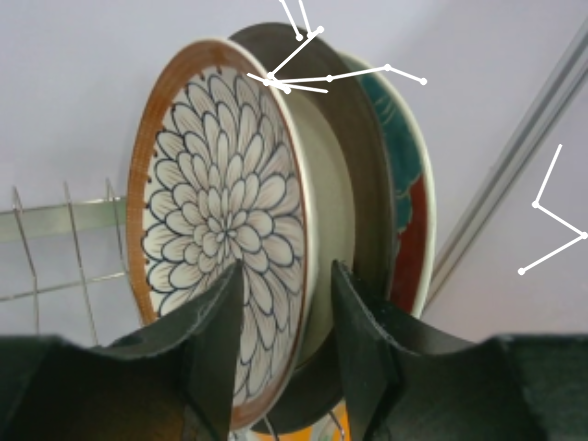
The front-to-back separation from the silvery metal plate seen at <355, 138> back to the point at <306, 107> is 2.1 centimetres.
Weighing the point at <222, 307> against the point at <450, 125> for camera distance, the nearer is the point at <222, 307>.
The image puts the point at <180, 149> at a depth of 23.6 centimetres.
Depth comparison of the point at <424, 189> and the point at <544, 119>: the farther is the point at <544, 119>.
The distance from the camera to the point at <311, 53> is 14.9 centimetres.
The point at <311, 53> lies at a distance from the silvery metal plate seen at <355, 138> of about 4.3 centimetres.
